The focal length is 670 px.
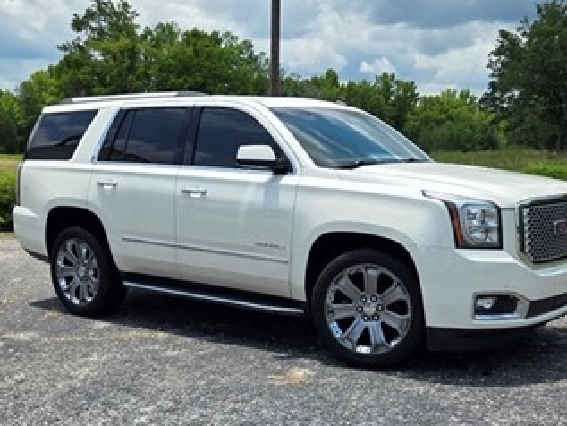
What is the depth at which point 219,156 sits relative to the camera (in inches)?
211

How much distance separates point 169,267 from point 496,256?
267 centimetres

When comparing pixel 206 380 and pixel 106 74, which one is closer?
pixel 206 380

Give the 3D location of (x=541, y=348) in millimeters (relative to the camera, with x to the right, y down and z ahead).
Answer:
(1950, 1020, 5016)

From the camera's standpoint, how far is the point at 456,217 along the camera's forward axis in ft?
13.8

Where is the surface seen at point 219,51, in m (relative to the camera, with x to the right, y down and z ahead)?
(-5.39, -13.62, 56.15)

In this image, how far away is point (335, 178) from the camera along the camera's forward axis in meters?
4.72

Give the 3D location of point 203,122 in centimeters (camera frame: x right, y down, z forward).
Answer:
(-66, -75, 554)

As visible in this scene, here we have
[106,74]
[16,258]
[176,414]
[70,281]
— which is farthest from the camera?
[106,74]

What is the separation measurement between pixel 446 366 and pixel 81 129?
12.7 ft

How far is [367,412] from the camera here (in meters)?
3.82

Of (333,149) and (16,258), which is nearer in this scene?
(333,149)

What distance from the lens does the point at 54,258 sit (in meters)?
6.40

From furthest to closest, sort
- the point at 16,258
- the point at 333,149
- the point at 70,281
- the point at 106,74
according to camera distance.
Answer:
1. the point at 106,74
2. the point at 16,258
3. the point at 70,281
4. the point at 333,149

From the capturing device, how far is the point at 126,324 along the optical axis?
5.93 m

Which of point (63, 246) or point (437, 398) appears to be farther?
point (63, 246)

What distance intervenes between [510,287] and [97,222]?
3.64m

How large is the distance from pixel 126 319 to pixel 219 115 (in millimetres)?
2088

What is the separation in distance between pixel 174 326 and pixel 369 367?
1998 millimetres

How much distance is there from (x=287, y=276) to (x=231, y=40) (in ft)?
199

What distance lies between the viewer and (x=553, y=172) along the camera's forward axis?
12.9 meters

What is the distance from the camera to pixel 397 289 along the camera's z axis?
444 cm

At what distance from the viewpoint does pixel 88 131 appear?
6.16 m
